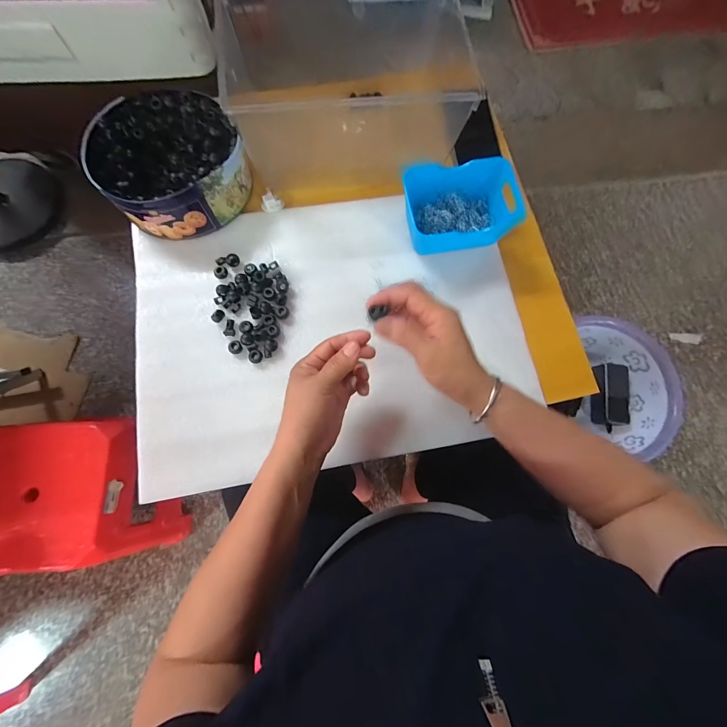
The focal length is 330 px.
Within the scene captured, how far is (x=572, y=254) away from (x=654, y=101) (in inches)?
29.37

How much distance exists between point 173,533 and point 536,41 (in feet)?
6.563

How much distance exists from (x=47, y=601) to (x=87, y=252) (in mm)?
956

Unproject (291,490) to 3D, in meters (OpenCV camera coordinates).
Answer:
(-0.067, 0.118, 0.307)

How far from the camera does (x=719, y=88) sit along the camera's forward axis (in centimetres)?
111.2

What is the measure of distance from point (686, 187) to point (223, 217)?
5.054 ft

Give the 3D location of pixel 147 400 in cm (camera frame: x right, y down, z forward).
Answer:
(-26.1, 4.5, 39.9)

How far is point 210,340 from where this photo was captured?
43.5 centimetres

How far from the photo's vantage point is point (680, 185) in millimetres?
1147

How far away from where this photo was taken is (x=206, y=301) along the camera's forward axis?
452 mm

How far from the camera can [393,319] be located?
30.5cm

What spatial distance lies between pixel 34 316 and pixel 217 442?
103.4 cm

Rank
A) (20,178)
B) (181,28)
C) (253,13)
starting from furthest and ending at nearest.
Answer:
(20,178) > (253,13) > (181,28)

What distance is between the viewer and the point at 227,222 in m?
0.477

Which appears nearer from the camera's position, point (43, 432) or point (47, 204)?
point (43, 432)

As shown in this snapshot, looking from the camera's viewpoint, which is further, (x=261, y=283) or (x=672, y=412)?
(x=672, y=412)

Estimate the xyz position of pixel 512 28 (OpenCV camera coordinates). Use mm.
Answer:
(554, -1246, 1228)

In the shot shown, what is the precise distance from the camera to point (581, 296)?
41.31 inches

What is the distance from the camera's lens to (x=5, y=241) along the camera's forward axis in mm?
1001

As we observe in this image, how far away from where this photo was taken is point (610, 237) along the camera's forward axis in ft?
3.575

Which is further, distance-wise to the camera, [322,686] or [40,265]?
[40,265]

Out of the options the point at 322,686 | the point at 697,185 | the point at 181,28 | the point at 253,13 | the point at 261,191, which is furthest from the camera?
the point at 697,185

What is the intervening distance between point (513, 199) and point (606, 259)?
2.886 ft
